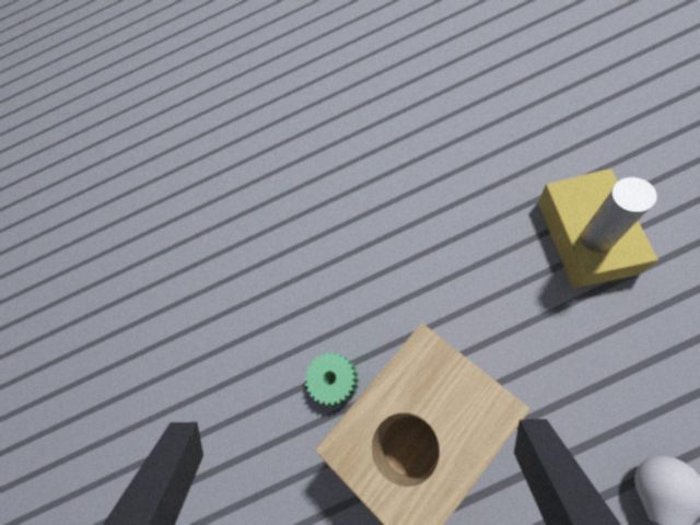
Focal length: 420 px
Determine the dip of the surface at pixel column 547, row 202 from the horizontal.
89°.
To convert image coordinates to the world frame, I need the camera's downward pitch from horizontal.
65°.
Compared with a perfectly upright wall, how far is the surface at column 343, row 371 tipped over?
90°.
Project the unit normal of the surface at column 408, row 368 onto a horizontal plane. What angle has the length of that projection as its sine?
0°.
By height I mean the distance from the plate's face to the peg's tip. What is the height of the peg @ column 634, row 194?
50 millimeters.
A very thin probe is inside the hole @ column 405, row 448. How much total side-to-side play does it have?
32 millimeters.
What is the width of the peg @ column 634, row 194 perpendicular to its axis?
18 millimeters.
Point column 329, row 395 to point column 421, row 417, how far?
68 millimeters.
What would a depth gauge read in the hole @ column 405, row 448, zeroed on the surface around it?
49 millimeters.
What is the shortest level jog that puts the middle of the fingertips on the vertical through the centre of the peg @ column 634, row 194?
161 millimeters.
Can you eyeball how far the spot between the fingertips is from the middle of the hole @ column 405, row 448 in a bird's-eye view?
7 millimeters.
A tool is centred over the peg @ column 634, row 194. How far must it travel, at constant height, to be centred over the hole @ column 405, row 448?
162 millimeters.
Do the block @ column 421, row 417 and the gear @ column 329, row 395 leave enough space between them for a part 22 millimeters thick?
No.
